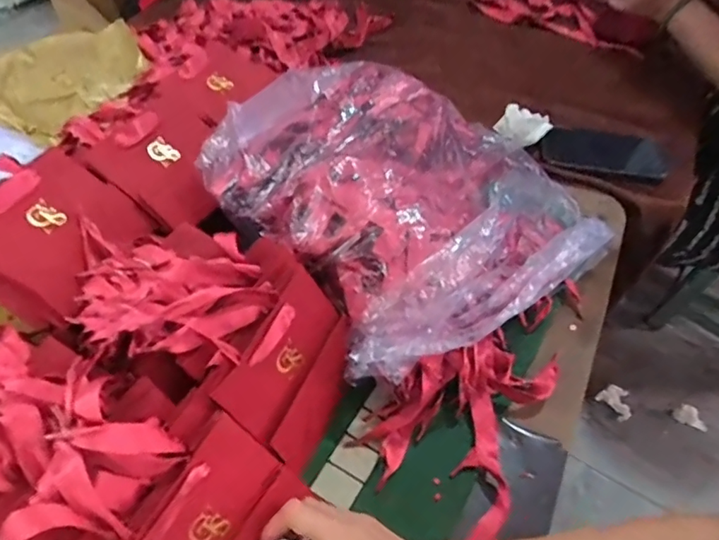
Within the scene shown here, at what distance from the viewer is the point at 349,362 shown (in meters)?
0.483

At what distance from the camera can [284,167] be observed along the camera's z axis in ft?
1.801

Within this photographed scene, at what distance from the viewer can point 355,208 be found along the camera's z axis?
1.721ft

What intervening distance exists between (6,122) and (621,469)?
1148mm

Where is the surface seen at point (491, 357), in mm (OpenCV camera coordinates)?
(125, 83, 514)

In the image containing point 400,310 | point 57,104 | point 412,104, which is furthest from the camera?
point 57,104

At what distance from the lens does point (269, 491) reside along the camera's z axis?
17.26 inches

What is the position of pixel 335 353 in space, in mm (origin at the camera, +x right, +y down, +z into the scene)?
(-22, 79, 510)

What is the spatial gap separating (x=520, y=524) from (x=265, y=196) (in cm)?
39.4

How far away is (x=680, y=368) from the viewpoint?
43.15 inches

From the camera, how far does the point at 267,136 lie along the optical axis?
22.89 inches

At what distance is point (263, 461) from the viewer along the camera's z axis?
17.39 inches

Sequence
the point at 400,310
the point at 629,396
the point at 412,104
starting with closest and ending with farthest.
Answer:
the point at 400,310 → the point at 412,104 → the point at 629,396

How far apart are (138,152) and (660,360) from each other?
3.373 ft

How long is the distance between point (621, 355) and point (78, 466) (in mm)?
1014

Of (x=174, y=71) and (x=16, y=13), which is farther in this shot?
(x=16, y=13)

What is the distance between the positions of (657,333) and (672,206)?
509 millimetres

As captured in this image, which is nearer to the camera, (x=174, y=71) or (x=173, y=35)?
(x=174, y=71)

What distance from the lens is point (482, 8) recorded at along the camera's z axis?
39.38 inches

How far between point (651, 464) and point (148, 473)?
0.939 metres

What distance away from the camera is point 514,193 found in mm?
661

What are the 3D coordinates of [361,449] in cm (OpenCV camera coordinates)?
(0.2, 17.0, 51.2)

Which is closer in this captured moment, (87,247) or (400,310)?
(400,310)
